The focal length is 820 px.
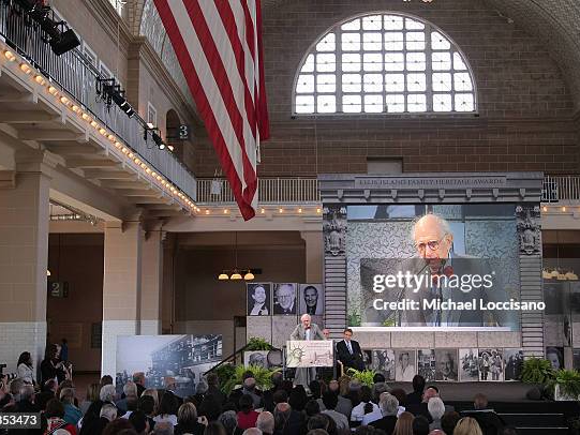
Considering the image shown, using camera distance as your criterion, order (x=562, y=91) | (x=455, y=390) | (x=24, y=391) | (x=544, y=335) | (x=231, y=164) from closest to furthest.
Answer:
(x=231, y=164), (x=24, y=391), (x=455, y=390), (x=544, y=335), (x=562, y=91)

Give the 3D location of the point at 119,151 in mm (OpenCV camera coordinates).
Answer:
(-3411, -1320, 16517)

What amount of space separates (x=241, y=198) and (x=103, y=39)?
15.6 m

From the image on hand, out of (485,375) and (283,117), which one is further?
(283,117)

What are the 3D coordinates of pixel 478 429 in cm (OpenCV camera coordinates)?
(146, 164, 637)

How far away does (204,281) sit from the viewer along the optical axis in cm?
3321

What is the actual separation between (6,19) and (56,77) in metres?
1.95

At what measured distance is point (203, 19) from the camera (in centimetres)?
605

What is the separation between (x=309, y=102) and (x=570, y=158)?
10.7 meters

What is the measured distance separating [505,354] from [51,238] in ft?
59.1

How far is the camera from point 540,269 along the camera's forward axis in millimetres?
21117

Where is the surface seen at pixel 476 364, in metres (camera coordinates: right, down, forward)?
(4.73, 3.74, 20.80)

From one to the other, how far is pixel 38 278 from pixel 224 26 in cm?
1002

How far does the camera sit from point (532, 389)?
630 inches

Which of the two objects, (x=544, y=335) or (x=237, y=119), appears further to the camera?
(x=544, y=335)

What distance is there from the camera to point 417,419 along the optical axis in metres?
7.00

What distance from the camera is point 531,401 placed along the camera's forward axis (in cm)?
1545

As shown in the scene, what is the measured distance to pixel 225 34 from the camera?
6.91 m

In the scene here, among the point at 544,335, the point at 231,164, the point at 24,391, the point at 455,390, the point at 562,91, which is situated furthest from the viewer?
the point at 562,91

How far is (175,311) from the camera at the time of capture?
3155 centimetres

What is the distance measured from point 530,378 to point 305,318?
22.7ft

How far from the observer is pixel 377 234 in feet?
71.7

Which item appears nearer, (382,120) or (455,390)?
(455,390)
